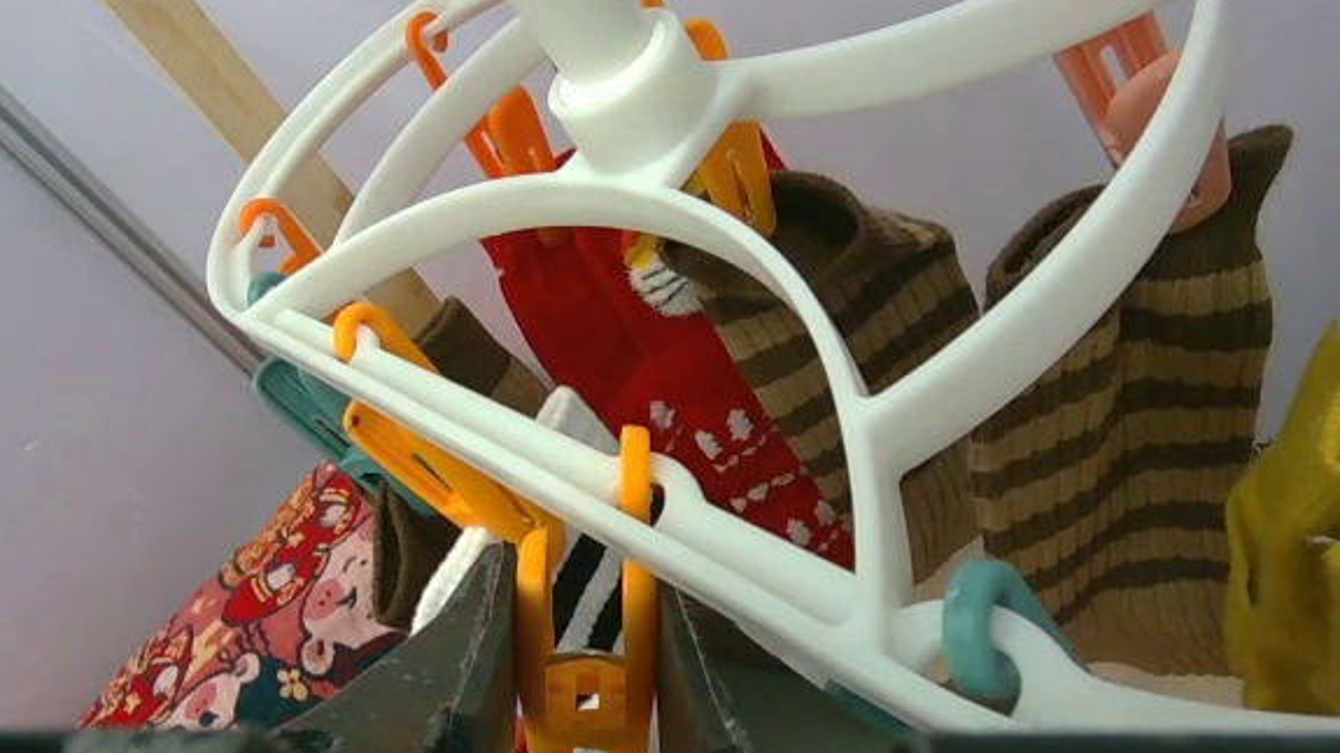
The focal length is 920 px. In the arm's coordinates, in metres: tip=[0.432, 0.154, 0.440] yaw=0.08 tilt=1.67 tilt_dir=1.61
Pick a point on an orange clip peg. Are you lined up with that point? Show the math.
Orange clip peg: pixel (590, 695)
Going straight down, the gripper lands at: (592, 578)
Error right in the picture ≈ 0.003 m
Error up in the picture ≈ -0.025 m
Picture right, in the arm's axes = (cos(yaw), sin(yaw)) = (cos(0.08), sin(0.08)) = (0.997, 0.080)
Picture up, in the arm's axes = (-sin(yaw), cos(yaw)) = (-0.080, 0.997)
Move = error right × picture right + error up × picture up = 0.003 × (0.997, 0.080) + (-0.025) × (-0.080, 0.997) = (0.005, -0.025) m
Goal = tip + move = (0.432, 0.154) + (0.005, -0.025) = (0.437, 0.129) m
Distance to move = √(0.005² + (-0.025)²) = 0.025 m
Lined up (within 0.02 m)? 0.025 ≥ 0.02, so no
